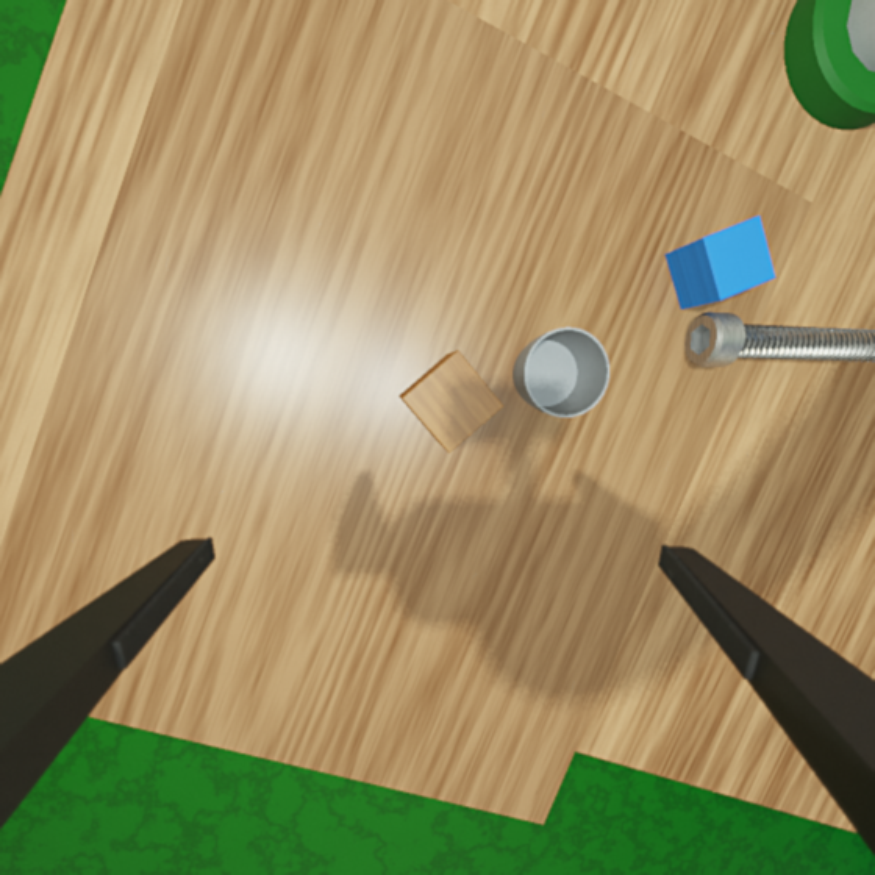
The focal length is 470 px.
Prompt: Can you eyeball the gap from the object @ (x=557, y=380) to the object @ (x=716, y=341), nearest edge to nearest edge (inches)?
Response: about 2.5in

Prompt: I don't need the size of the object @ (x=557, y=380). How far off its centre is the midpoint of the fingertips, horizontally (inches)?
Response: about 3.8in

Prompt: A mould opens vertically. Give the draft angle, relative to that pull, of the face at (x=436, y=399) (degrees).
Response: about 90 degrees

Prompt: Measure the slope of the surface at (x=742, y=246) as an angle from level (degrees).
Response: about 0 degrees

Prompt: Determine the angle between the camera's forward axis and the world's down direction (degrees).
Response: about 10 degrees

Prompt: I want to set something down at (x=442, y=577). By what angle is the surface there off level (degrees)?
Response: about 0 degrees

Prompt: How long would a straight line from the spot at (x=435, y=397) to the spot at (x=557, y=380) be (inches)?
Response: about 3.3in

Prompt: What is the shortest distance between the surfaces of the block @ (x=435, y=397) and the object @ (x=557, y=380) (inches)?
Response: about 0.6in

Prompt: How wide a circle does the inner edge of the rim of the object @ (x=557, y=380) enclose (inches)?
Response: about 1.7in

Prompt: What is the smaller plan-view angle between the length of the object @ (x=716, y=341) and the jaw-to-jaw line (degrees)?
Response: about 0 degrees

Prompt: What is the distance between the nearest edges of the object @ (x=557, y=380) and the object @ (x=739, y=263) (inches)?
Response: about 2.7in

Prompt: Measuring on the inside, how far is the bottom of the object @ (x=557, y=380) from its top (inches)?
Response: about 1.2in

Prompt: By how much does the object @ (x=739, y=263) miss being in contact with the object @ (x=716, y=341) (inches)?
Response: about 0.2in

